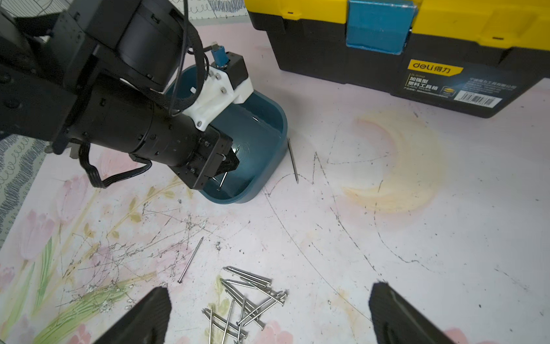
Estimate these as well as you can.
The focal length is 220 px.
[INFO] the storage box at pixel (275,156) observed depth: 12.2 in.
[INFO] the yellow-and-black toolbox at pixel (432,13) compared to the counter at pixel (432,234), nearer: The yellow-and-black toolbox.
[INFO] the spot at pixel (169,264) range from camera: 14.3 in.
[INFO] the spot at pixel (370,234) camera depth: 12.0 in.
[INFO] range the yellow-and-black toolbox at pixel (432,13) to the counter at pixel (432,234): 9.1 in.
